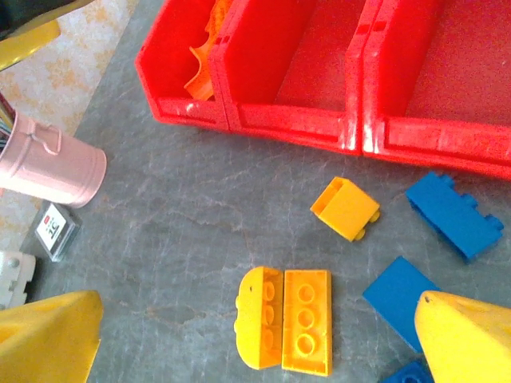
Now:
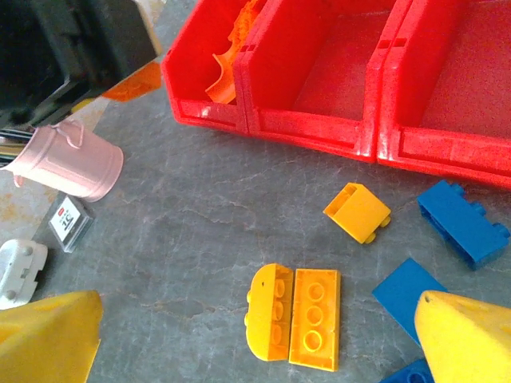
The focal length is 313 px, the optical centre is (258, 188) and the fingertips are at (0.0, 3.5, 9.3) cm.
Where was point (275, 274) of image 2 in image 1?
[263, 277]
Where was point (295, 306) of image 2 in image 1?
[285, 309]
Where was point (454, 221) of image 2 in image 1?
[445, 215]
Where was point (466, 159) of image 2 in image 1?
[455, 149]
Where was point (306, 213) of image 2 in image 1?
[294, 210]
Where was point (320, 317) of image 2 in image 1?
[312, 319]
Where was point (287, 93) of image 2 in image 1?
[267, 86]
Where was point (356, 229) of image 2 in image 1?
[345, 226]
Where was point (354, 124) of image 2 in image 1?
[337, 115]
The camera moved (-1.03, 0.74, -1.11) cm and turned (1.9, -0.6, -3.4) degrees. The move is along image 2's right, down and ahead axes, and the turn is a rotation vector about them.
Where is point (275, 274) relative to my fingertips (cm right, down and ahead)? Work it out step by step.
Same point in image 1: (263, 277)
Lens distortion: small
With the camera's turn undone = (263, 277) rotated by (-1.9, 0.6, 3.4) degrees = (261, 289)
Parallax in y = 289 - 274 = 15 px
Pixels from centre = 289 - 188 = 101 px
Depth = (focal length * move down - pixels from centre * move ahead) / parallax = (313 * 0.74 - 101 * (-1.11)) / 15 = (231.62 - (-112.11)) / 15 = 343.73 / 15 = 22.9 cm
Right of the camera = (x - centre x) * depth / focal length = (275 - 258) * 22.9 / 313 = 1.2 cm
Down from the camera = (y - centre y) * depth / focal length = (274 - 188) * 22.9 / 313 = 6.3 cm
Offset = (right, down, depth) - fingertips = (1.2, 6.3, 22.9) - (0.0, 3.5, 9.3) = (1.2, 2.8, 13.6) cm
Between the fingers? no
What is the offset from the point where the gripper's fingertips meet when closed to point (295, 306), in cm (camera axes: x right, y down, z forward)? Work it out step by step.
Same point in image 1: (285, 309)
Lens distortion: small
With the camera's turn undone = (285, 309) rotated by (-1.9, 0.6, 3.4) degrees = (281, 323)
Parallax in y = 323 - 306 = 17 px
Pixels from centre = 323 - 188 = 135 px
Depth = (focal length * move down - pixels from centre * move ahead) / parallax = (313 * 0.74 - 135 * (-1.11)) / 17 = (231.62 - (-149.85)) / 17 = 381.47 / 17 = 22.4 cm
Right of the camera = (x - centre x) * depth / focal length = (295 - 258) * 22.4 / 313 = 2.6 cm
Down from the camera = (y - centre y) * depth / focal length = (306 - 188) * 22.4 / 313 = 8.4 cm
Offset = (right, down, depth) - fingertips = (2.6, 8.4, 22.4) - (0.0, 3.5, 9.3) = (2.6, 4.9, 13.1) cm
Between the fingers? no
